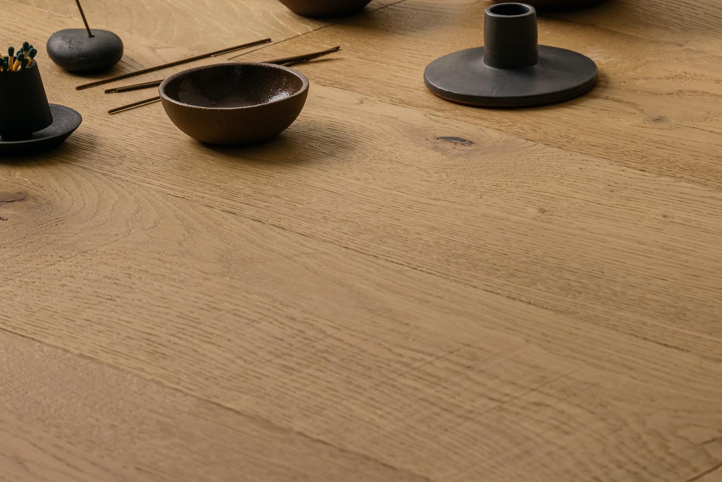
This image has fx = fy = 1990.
How much length does the black candle holder @ column 510, row 65 have? -> The span of the black candle holder @ column 510, row 65 along its longest direction is 0.4ft.
What's the depth of the black candle holder @ column 510, row 65 in this frame? -> In this image, the depth of the black candle holder @ column 510, row 65 is roughly 4.3ft.
If I'm looking through this camera, how far away is the standing incense stick @ column 73, row 38? -> The range from the camera to the standing incense stick @ column 73, row 38 is 4.4ft.
